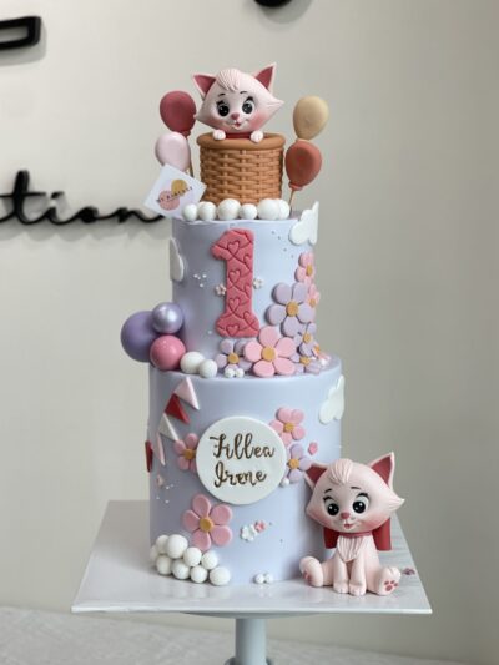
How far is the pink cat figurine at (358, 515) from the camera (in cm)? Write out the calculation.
Endpoints: (352, 460), (352, 596)
Real span ≈ 12.2 cm
Apparent span = 596 - 460 = 136 px
Focal length ≈ 1230 px
Distance from the camera = focal length * real span / apparent span = 1230 * 12.2 / 136 = 110.3 cm
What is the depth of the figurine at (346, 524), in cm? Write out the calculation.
Endpoints: (351, 460), (351, 596)
Real span ≈ 12.2 cm
Apparent span = 596 - 460 = 136 px
Distance from the camera = focal length * real span / apparent span = 1230 * 12.2 / 136 = 110.3 cm
